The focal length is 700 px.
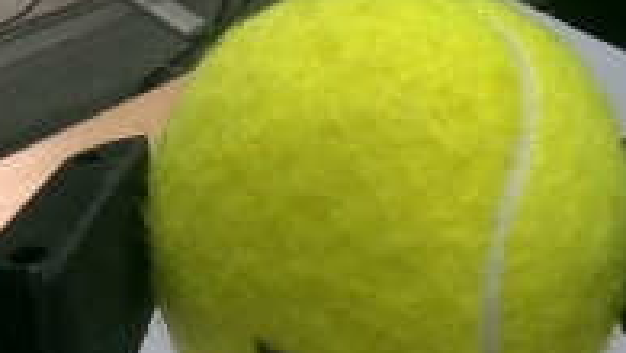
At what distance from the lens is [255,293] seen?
86mm

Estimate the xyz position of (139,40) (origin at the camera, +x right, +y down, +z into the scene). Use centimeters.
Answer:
(-44.5, -34.7, 185.8)

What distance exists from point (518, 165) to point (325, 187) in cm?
2.2

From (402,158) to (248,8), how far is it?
6.538 ft

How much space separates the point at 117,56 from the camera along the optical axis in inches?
70.56

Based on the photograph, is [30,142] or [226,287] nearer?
[226,287]

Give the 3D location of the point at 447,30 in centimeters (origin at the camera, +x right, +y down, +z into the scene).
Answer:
(1.6, -1.7, 8.6)

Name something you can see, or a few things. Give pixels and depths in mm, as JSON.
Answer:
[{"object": "ball", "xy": [396, 213], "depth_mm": 79}]

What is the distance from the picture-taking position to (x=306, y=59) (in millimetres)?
85

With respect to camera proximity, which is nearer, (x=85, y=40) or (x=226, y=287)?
(x=226, y=287)

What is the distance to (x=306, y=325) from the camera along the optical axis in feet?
0.28

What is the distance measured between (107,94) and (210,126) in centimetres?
164.9

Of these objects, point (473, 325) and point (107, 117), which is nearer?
point (473, 325)

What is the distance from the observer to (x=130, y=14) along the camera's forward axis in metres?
1.95

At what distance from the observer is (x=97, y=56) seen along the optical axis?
5.867 feet

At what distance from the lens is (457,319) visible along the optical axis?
8.0 centimetres

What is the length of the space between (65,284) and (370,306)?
3.4 centimetres

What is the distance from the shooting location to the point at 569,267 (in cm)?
8.2
